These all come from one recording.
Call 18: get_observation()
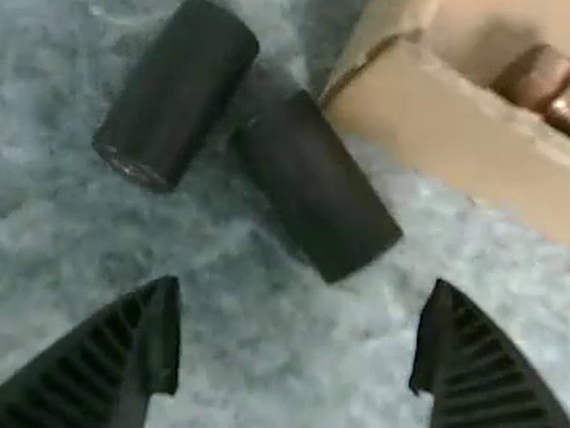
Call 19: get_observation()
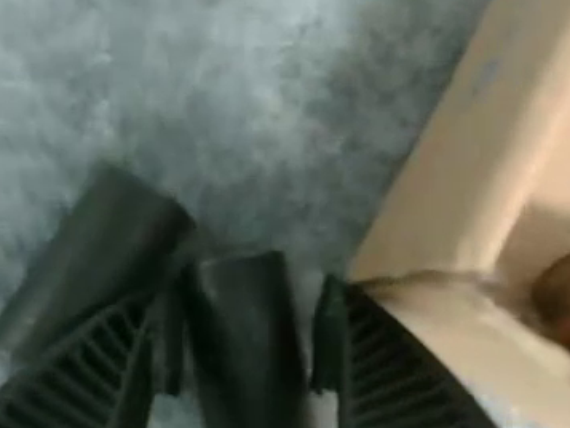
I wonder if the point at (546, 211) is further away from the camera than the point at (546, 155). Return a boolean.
true
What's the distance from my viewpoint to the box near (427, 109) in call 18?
4.7 inches
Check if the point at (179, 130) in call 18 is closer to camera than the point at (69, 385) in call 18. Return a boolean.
false
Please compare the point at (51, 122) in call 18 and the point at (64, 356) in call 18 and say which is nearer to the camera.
the point at (64, 356) in call 18
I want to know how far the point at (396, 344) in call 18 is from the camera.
5.8 inches
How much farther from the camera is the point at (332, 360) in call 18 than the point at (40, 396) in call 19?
2.0 inches
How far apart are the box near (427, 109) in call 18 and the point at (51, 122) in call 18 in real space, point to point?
2.8 inches
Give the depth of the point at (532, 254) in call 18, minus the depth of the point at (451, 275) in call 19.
2.6 inches
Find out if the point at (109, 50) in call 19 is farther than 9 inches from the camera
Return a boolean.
false
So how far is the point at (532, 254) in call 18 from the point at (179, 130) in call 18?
3.1 inches
